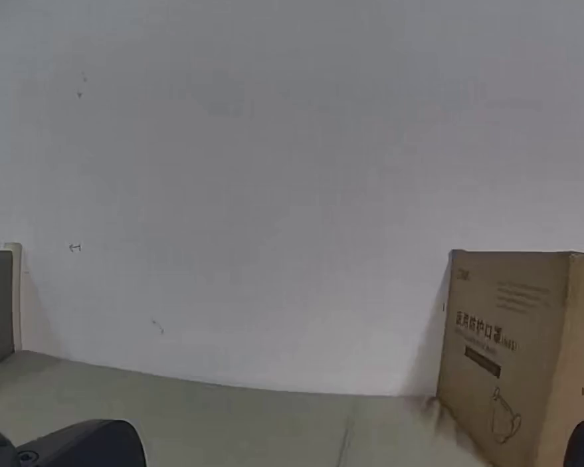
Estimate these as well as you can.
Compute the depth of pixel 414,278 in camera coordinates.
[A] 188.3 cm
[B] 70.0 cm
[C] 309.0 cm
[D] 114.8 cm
D
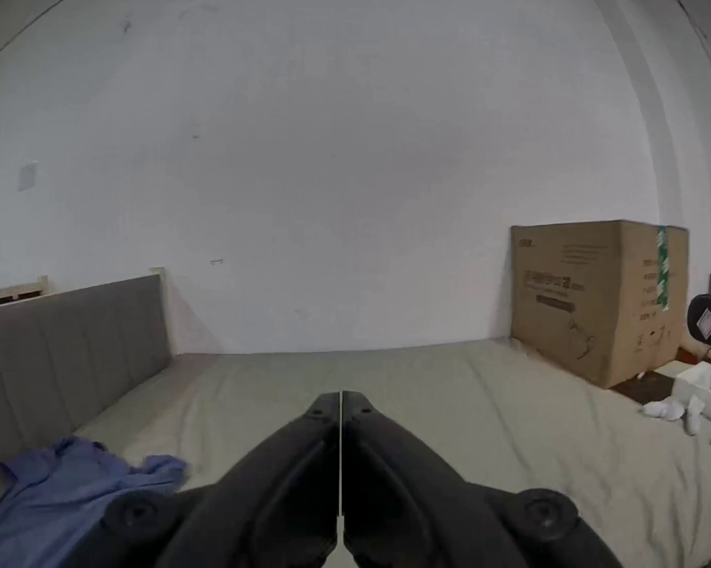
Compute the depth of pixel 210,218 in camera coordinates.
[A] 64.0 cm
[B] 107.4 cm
B
